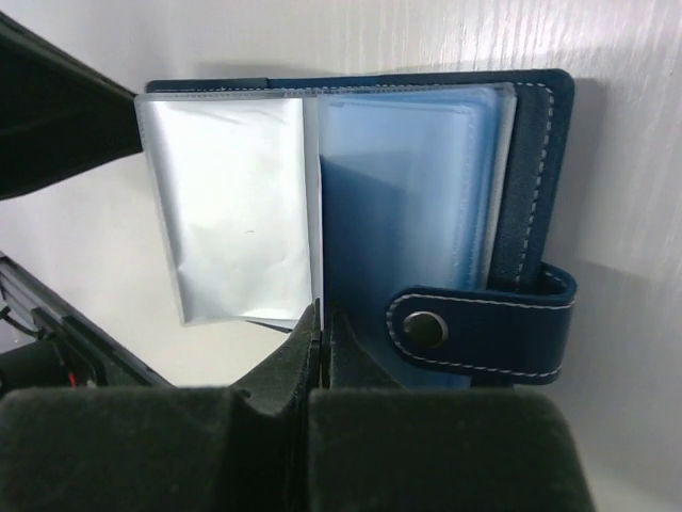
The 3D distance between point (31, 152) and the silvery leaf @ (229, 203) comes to 3.2 inches.
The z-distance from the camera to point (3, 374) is 16.5 inches.
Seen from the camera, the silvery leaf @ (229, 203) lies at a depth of 6.5 inches.
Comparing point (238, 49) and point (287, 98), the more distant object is point (238, 49).
